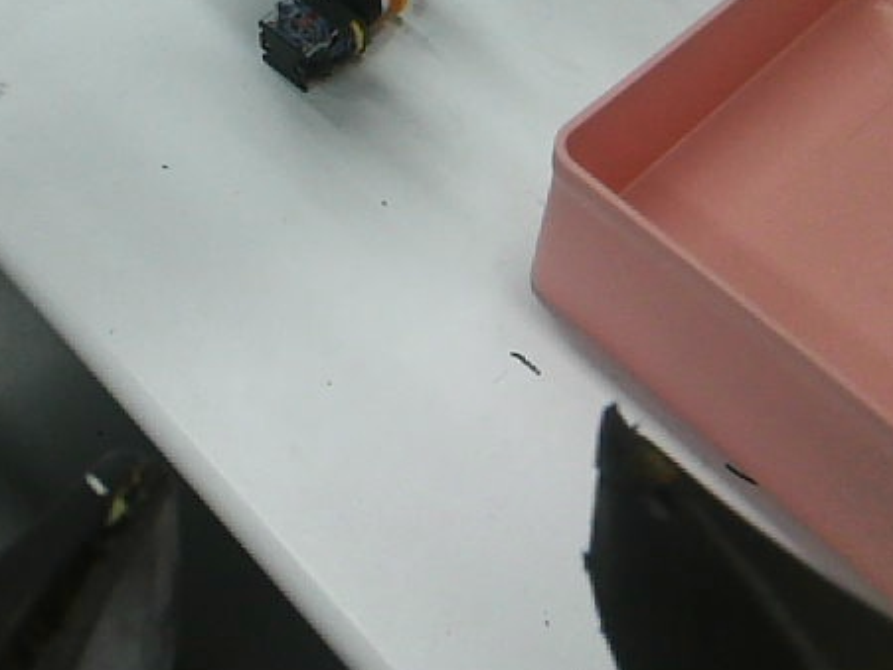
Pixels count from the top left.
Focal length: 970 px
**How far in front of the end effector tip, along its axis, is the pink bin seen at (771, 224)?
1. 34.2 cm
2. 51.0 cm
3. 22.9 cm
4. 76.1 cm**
1

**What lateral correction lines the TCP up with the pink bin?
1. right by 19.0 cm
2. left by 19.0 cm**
1

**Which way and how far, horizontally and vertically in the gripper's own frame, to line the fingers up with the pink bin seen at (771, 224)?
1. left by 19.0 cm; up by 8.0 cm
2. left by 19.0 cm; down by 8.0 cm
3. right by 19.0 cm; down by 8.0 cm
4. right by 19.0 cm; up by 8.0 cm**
3

